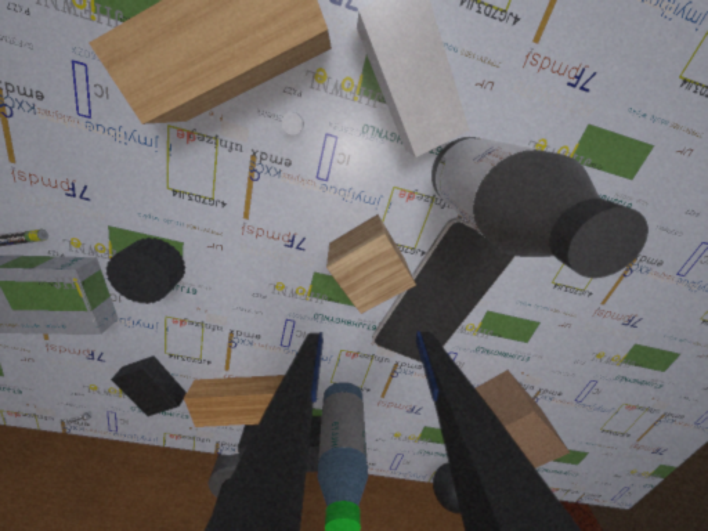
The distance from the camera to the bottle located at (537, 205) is 14.2 cm.
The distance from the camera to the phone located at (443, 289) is 31.1 cm.
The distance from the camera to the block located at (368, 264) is 24.7 cm.
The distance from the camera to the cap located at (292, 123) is 23.9 cm.
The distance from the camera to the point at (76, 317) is 29.1 cm.
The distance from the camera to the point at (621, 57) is 23.6 cm.
